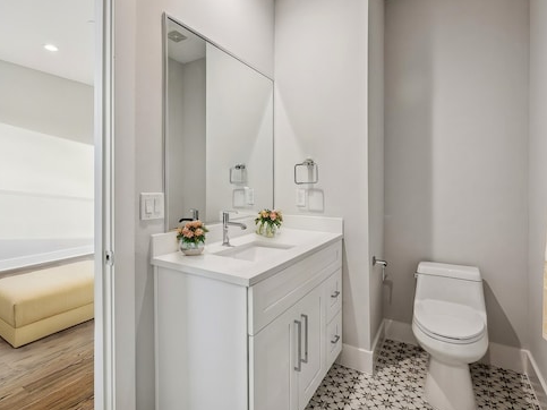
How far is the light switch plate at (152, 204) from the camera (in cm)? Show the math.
Edges: (152, 192), (152, 220)
Actual span ≈ 12.7 cm
Span in pixels = 220 − 192 = 28 px
Focal length ≈ 300 px
Depth = focal length × actual span ÷ span in pixels = 300 × 12.7 ÷ 28 = 136.1 cm
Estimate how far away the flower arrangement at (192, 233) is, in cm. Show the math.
Edges: (176, 231), (208, 231)
Actual span ≈ 14.9 cm
Span in pixels = 208 − 176 = 32 px
Depth = focal length × actual span ÷ span in pixels = 300 × 14.9 ÷ 32 = 139.7 cm
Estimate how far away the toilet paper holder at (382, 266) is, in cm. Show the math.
Edges: (372, 256), (387, 279)
Actual span ≈ 19.2 cm
Span in pixels = √((387 − 372)² + (279 − 256)²) = 27 px
Depth = focal length × actual span ÷ span in pixels = 300 × 19.2 ÷ 27 = 213.3 cm
